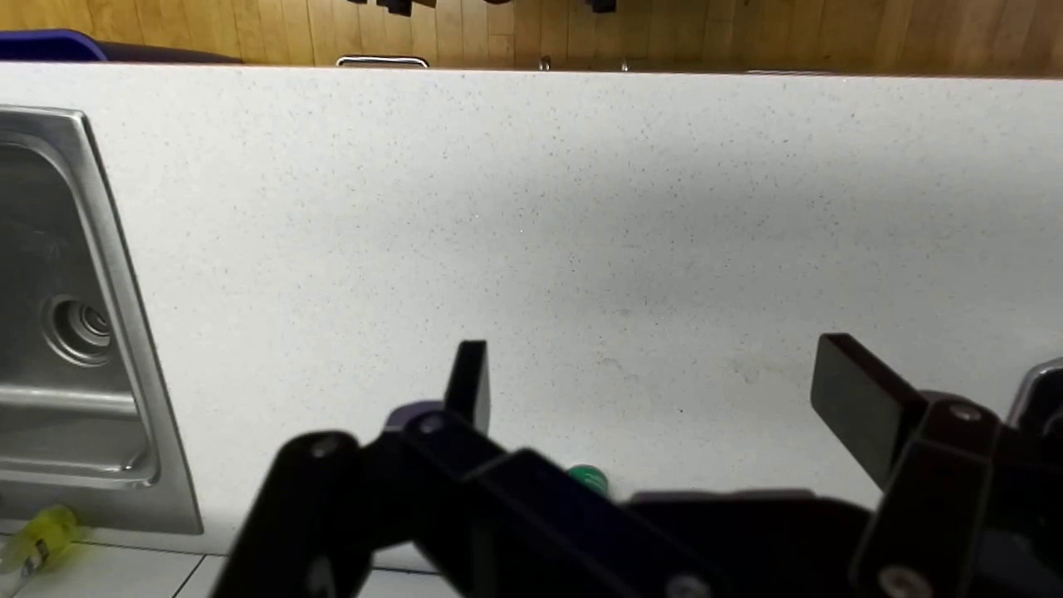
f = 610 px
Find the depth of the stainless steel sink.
85.7 cm.
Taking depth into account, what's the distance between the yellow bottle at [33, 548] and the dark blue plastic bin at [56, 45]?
71.8 cm.
